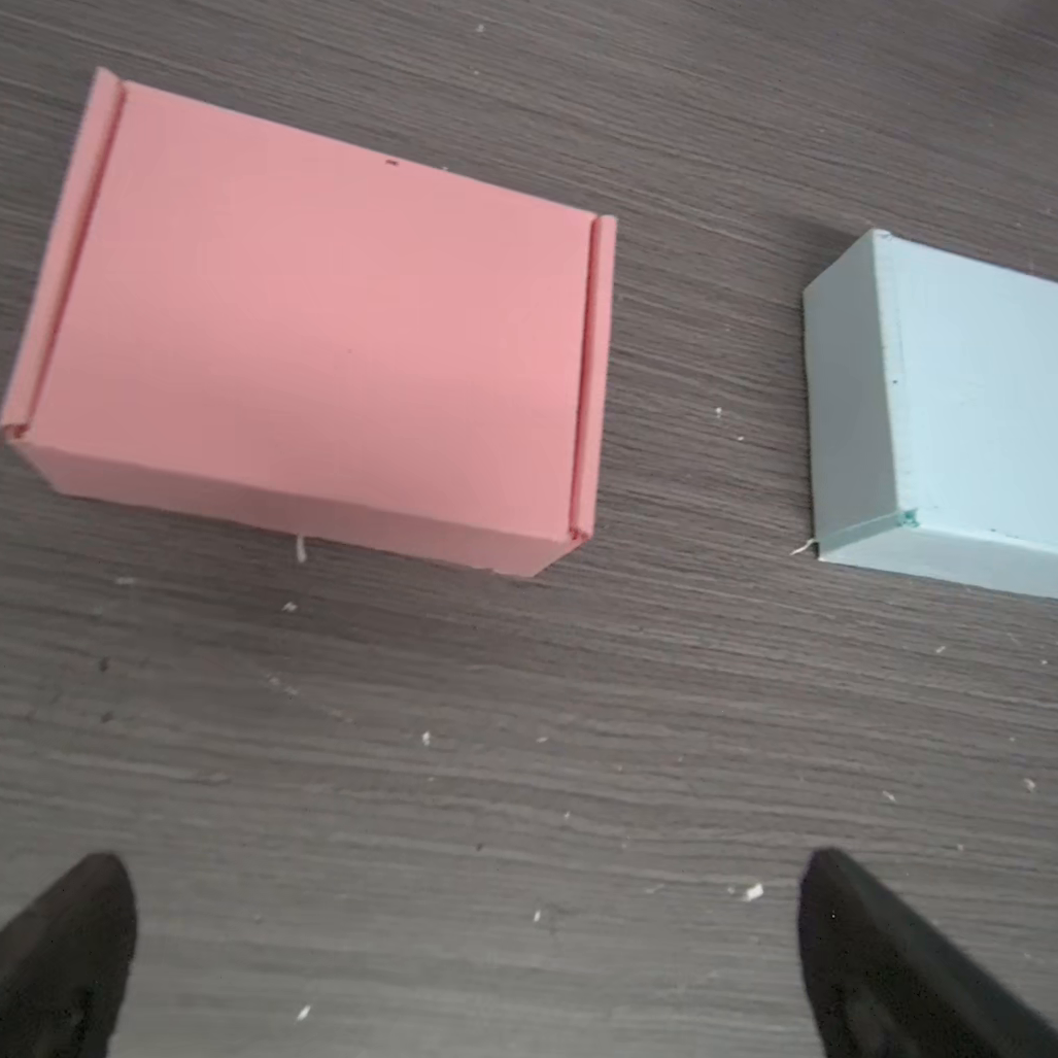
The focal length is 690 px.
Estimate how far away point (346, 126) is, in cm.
26.0
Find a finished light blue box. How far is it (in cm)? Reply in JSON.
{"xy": [1020, 424], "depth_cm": 23.9}
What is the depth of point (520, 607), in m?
0.228
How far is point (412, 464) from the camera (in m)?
0.190
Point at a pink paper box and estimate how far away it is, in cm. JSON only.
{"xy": [319, 335], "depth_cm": 19.2}
